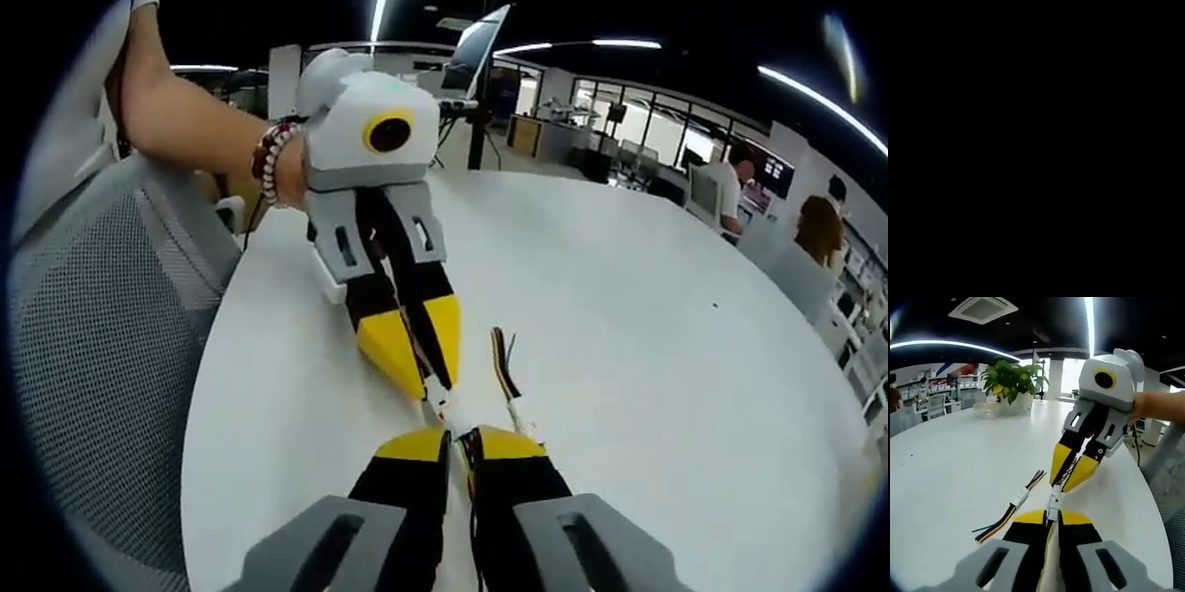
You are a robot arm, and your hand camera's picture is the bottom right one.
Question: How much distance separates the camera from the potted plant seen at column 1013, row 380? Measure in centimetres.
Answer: 60.8 centimetres

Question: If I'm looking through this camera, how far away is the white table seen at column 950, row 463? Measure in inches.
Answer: 9.4 inches

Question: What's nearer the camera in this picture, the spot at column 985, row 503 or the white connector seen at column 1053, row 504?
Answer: the white connector seen at column 1053, row 504

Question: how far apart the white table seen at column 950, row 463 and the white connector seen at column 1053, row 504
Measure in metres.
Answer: 0.241 metres

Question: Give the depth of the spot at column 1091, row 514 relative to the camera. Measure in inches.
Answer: 5.5 inches

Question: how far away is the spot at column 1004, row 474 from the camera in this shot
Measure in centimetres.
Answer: 21.7 centimetres

